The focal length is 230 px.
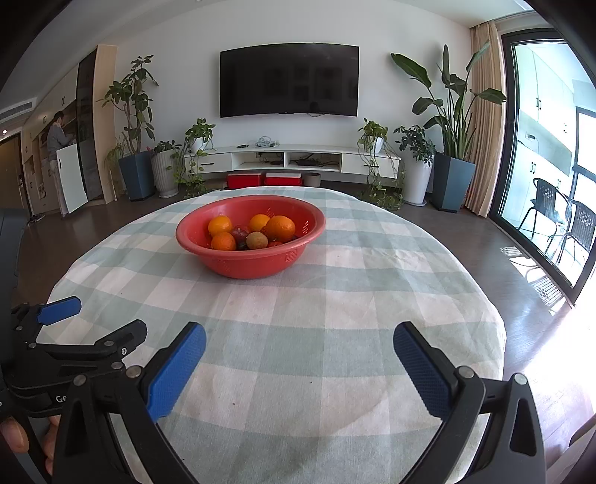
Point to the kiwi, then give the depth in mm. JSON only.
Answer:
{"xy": [257, 240], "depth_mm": 273}

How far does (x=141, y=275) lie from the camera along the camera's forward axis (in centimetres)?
27.1

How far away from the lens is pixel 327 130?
197.2cm

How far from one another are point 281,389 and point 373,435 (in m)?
0.081

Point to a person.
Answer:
(56, 142)

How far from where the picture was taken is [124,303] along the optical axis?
223mm

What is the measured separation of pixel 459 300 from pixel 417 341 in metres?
0.222

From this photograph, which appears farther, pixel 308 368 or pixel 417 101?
pixel 417 101

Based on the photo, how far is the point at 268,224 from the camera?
0.960 ft

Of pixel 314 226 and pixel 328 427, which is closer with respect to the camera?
pixel 328 427

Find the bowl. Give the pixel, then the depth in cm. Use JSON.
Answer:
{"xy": [250, 266], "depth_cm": 24.2}

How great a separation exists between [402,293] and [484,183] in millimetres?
2406

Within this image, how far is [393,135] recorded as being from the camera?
1.839m

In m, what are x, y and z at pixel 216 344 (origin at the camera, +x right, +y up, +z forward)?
(-0.077, -0.080, 0.193)

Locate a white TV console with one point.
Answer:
[291, 160]

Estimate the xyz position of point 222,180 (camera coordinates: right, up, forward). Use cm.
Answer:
(-78.3, 82.1, 218.3)

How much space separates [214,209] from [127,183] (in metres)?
2.551

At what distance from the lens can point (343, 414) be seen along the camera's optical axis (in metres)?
0.140

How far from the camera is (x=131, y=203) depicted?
2.052m

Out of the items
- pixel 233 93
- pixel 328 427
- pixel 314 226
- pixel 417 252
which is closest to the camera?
pixel 328 427

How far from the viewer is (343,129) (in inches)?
76.46
